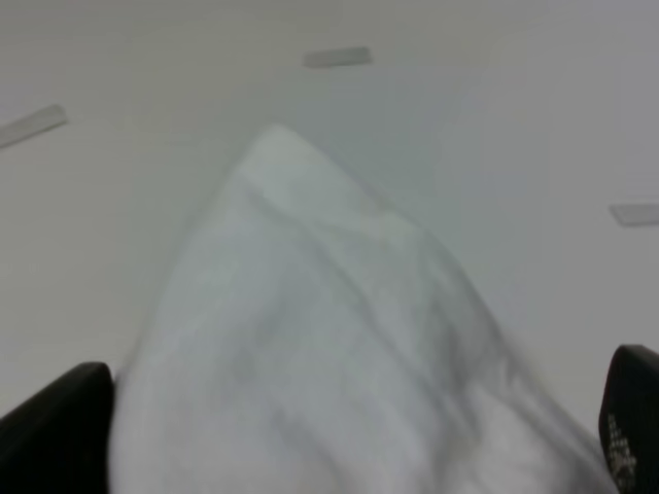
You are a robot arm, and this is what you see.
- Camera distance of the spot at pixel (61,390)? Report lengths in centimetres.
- Approximately 10.8 cm.
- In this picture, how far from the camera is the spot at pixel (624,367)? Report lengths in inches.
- I'd estimate 4.6 in.
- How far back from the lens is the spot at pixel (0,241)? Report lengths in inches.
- Roughly 7.2 in.
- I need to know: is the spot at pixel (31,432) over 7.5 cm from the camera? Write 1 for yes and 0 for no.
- 1
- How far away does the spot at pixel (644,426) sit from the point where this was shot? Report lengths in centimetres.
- Maybe 10.9 cm.
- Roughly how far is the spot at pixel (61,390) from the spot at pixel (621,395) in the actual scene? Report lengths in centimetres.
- Close to 10.1 cm.
